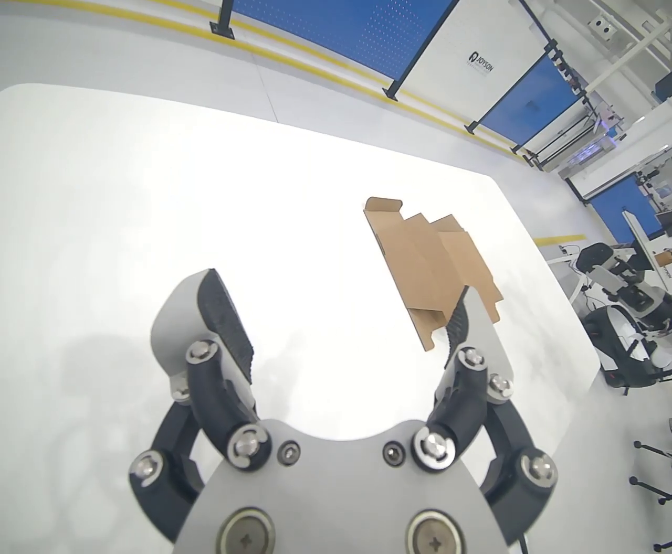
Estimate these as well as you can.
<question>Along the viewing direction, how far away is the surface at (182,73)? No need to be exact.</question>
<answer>45 inches.</answer>
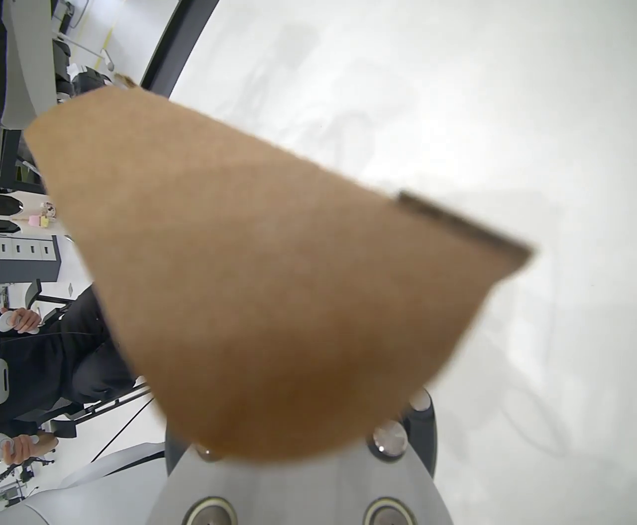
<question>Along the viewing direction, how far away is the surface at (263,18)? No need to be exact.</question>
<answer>10 inches.</answer>
